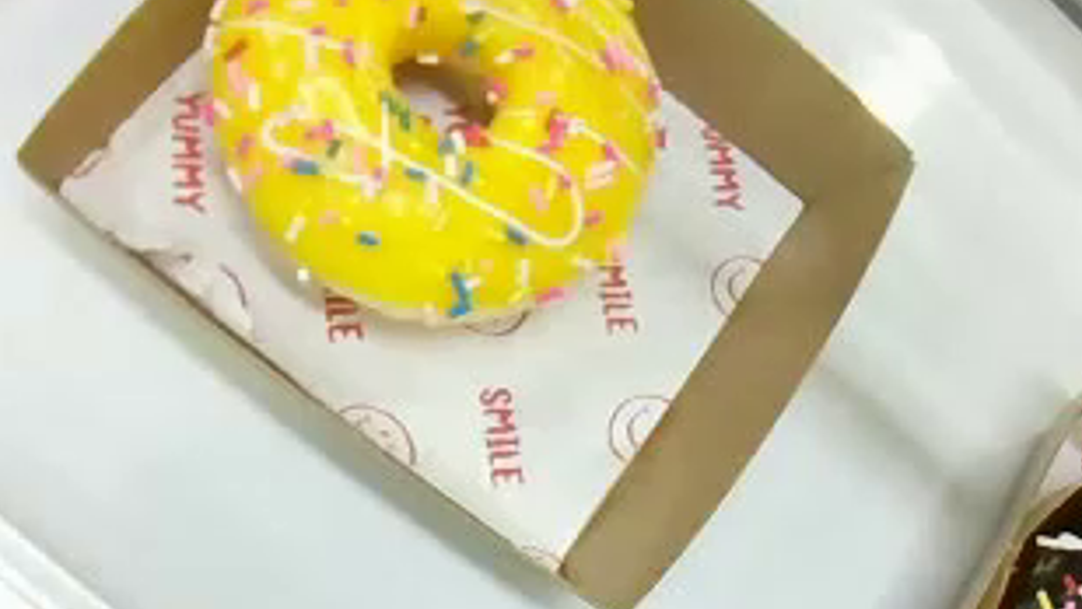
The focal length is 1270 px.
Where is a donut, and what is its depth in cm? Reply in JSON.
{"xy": [463, 218], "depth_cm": 23.2}
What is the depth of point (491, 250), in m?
0.235
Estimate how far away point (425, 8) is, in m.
0.239
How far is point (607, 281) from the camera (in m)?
0.268
